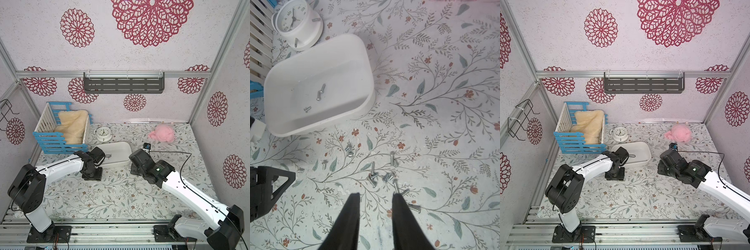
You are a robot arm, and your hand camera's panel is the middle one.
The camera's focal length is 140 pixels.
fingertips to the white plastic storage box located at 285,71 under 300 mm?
no
